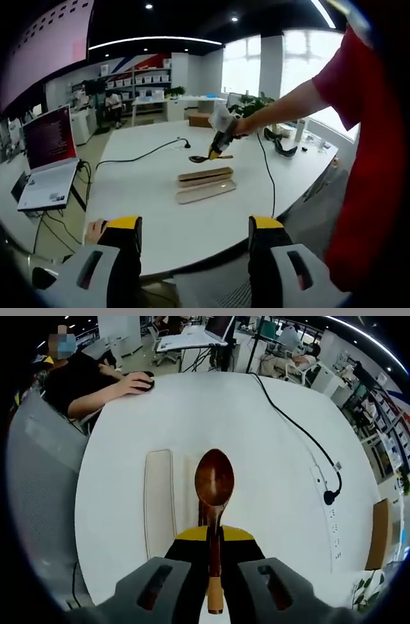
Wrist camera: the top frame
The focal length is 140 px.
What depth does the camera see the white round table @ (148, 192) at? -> 46.7 centimetres
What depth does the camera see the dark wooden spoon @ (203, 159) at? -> 51.9 centimetres
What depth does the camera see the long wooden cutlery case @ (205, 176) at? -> 55.6 centimetres
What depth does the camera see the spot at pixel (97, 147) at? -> 248.1 centimetres
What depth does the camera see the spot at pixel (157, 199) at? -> 44.3 centimetres
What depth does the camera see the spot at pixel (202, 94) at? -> 573.7 centimetres
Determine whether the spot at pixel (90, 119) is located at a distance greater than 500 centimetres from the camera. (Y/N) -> N
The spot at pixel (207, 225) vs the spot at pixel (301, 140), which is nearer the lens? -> the spot at pixel (207, 225)
